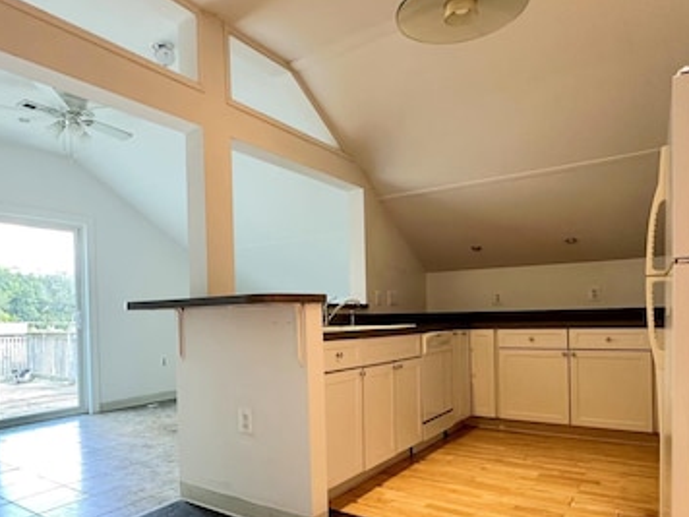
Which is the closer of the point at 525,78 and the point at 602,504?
the point at 602,504

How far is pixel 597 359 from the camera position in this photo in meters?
3.89

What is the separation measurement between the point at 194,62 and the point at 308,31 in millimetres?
797

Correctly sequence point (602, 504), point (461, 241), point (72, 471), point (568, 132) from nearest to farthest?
point (602, 504), point (72, 471), point (568, 132), point (461, 241)

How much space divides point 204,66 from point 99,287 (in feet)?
11.1

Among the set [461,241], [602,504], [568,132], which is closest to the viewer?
[602,504]

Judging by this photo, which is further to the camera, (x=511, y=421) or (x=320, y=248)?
(x=320, y=248)

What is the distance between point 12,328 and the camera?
453cm

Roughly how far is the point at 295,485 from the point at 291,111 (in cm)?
284

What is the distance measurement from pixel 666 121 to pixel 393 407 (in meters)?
2.48

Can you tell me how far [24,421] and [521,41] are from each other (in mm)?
5295

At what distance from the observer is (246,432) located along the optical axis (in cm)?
228

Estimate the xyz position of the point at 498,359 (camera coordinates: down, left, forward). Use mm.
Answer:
(892, -1293, 4210)

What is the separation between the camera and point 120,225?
558 cm

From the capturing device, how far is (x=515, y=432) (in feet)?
13.1

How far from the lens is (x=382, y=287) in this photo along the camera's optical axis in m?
4.48

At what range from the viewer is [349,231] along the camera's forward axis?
14.6 ft

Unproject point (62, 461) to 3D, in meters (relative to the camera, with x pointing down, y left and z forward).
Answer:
(1.47, 2.04, 3.15)

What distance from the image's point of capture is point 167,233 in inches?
240

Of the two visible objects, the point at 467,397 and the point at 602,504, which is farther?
the point at 467,397

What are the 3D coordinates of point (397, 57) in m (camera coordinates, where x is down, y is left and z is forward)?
(-1.27, -0.32, 3.40)

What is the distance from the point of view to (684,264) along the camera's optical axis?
5.02 ft

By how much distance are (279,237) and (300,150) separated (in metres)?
1.67
